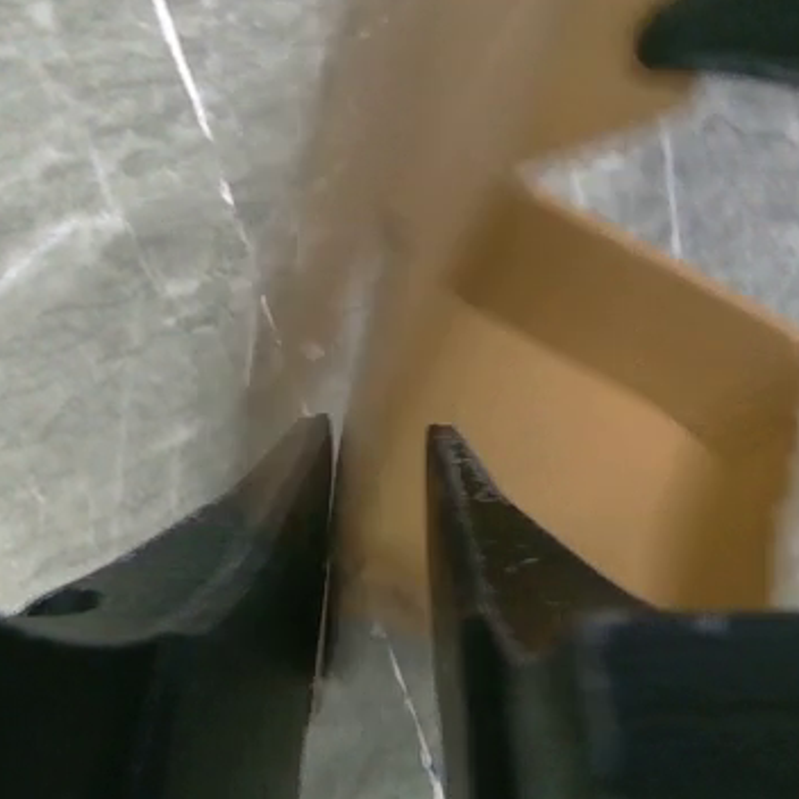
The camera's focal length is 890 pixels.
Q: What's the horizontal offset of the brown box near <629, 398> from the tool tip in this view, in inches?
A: Right by 3.0 inches.
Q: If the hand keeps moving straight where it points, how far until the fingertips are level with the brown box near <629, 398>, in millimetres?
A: 92 millimetres.
